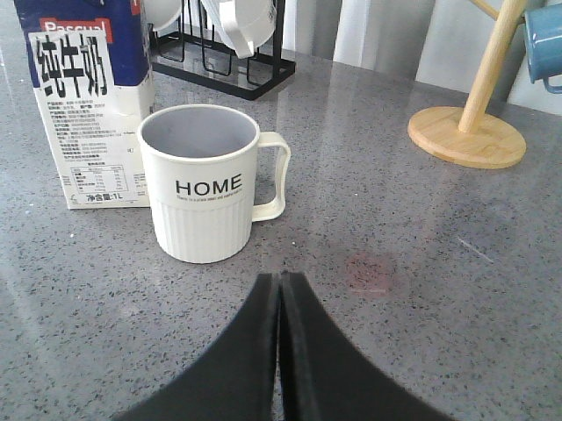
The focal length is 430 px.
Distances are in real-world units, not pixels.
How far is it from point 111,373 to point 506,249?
1.046 ft

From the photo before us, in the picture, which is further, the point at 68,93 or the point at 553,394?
the point at 68,93

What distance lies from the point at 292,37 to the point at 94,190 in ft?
1.631

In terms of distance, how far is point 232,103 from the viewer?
559 millimetres

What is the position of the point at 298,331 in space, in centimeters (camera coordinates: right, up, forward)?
(0.4, -2.5, 8.3)

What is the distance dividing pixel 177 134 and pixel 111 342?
15.6 cm

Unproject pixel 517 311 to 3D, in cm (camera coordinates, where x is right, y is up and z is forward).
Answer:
(17.4, -8.1, 31.7)

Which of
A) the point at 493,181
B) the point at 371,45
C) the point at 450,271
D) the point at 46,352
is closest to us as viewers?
the point at 46,352

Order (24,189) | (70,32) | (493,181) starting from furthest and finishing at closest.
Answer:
(493,181), (24,189), (70,32)

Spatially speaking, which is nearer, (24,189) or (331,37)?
(24,189)

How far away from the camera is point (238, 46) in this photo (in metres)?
0.525

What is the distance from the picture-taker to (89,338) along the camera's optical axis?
27.5 centimetres

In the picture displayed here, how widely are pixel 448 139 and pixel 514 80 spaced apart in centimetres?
22.0

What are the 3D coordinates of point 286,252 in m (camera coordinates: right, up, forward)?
(0.007, -0.042, 0.349)

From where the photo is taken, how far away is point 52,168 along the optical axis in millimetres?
416

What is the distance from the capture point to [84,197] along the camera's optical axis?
14.44 inches

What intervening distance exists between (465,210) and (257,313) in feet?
1.213

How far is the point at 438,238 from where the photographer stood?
1.233ft

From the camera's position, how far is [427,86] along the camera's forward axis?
644 mm

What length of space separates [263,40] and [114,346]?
420 mm

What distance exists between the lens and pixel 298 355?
0.244ft

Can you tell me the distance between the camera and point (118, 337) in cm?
27.7

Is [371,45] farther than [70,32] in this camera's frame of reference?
Yes
